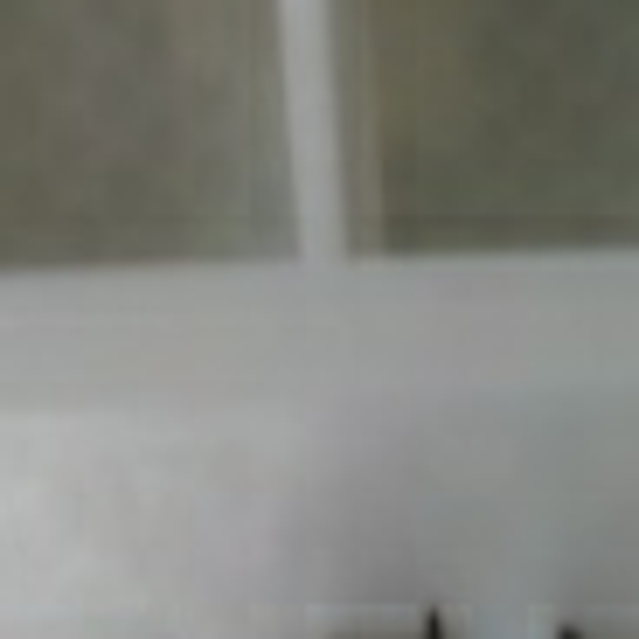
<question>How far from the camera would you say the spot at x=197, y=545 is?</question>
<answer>74 millimeters</answer>
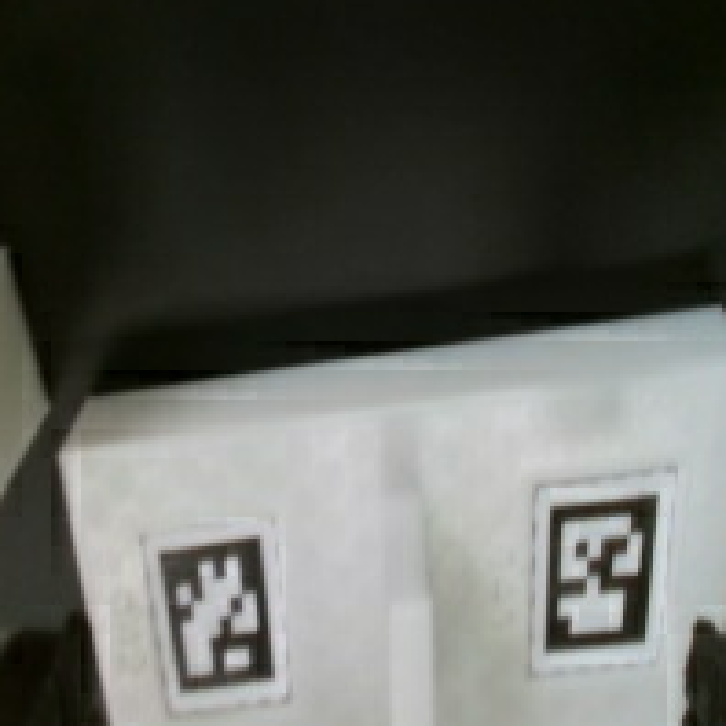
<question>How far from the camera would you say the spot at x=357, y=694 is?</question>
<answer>118 millimeters</answer>
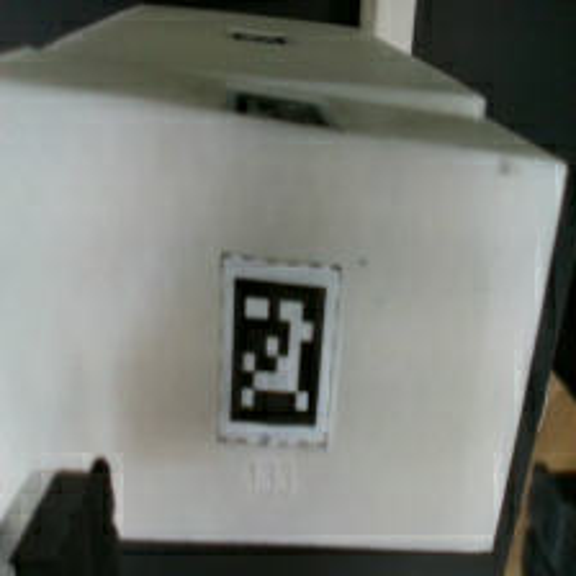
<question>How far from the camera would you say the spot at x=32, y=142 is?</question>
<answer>72 millimeters</answer>
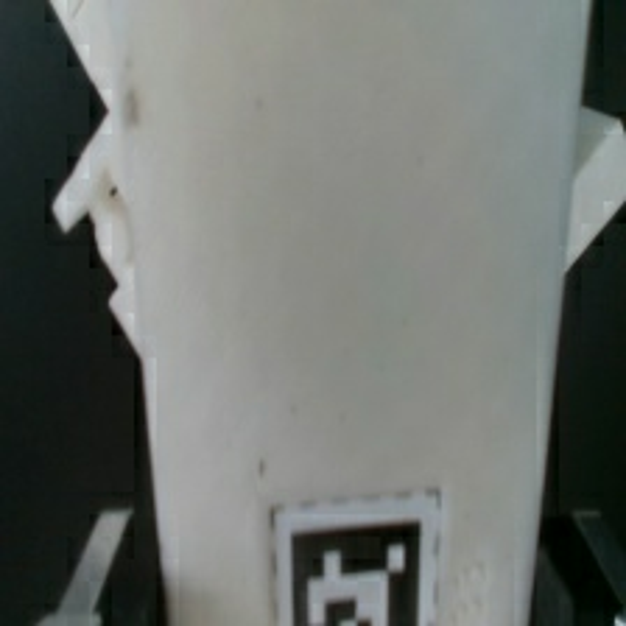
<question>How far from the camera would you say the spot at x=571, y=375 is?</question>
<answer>253 millimeters</answer>
